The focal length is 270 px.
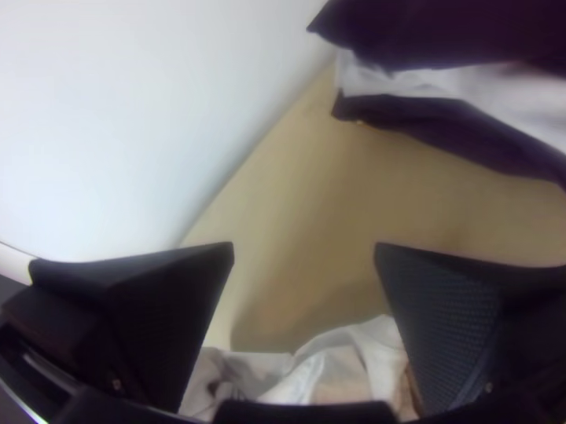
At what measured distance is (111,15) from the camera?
31.1 cm

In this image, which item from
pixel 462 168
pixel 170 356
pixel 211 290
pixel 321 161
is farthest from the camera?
pixel 321 161

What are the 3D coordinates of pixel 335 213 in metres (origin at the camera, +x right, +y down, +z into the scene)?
(0.056, 0.003, 0.288)

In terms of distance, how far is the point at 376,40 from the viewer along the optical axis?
144 millimetres

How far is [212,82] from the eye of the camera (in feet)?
1.595

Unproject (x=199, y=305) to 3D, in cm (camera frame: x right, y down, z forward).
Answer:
(-2.9, 3.2, 8.6)

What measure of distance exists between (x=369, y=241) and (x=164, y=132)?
1.668 ft

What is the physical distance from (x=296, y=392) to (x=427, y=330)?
20.1 centimetres

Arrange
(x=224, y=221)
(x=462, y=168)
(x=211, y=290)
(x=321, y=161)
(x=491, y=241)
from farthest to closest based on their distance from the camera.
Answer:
(x=224, y=221), (x=321, y=161), (x=462, y=168), (x=491, y=241), (x=211, y=290)

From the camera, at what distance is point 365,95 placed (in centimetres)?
20.3

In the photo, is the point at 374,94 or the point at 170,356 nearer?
the point at 170,356

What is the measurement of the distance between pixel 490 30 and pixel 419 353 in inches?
6.06

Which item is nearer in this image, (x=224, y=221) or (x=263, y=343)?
(x=263, y=343)

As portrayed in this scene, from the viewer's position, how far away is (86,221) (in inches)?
28.94

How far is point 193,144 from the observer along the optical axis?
60.4 cm

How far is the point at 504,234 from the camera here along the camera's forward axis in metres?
0.153

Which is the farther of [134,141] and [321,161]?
[134,141]

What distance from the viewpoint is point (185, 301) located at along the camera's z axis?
0.079 meters

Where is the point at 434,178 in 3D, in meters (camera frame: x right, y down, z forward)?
(0.132, -0.027, 0.209)

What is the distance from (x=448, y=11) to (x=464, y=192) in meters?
0.143

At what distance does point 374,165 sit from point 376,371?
19.6 centimetres

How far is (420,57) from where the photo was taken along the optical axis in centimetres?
12.5

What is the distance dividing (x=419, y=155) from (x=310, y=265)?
0.539 ft
